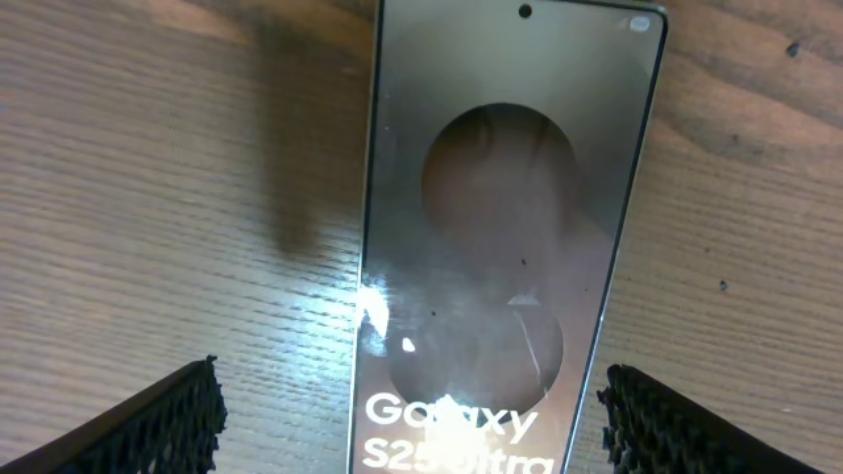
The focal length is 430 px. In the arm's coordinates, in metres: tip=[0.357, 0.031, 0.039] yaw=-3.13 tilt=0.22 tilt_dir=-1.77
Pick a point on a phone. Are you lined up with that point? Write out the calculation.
Phone: pixel (514, 80)
Where the gripper would land: (416, 316)
Error right in the image ≈ 0.026 m
Error up in the image ≈ 0.070 m
Image right, in the arm's axes = (cos(yaw), sin(yaw)) = (cos(-3.13), sin(-3.13)) = (-1.000, -0.012)
Image up, in the arm's axes = (-sin(yaw), cos(yaw)) = (0.012, -1.000)
Move = error right × image right + error up × image up = 0.026 × (-1.000, -0.012) + 0.070 × (0.012, -1.000) = (-0.025, -0.070) m
Goal = tip + move = (0.357, 0.031) + (-0.025, -0.070) = (0.332, -0.039) m
Distance to move = √((-0.025)² + (-0.070)²) = 0.074 m
Lined up (within 0.02 m)? 0.074 ≥ 0.02, so no
